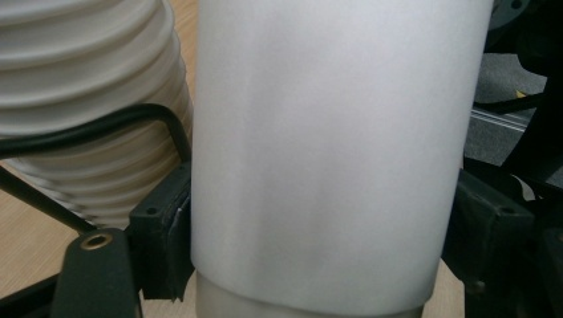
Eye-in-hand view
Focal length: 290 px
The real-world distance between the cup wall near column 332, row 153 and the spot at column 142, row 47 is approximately 0.083 m.
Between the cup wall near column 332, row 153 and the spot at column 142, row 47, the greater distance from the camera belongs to the spot at column 142, row 47.
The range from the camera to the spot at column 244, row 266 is 0.063 m.
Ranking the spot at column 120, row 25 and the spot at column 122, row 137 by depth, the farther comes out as the spot at column 122, row 137.
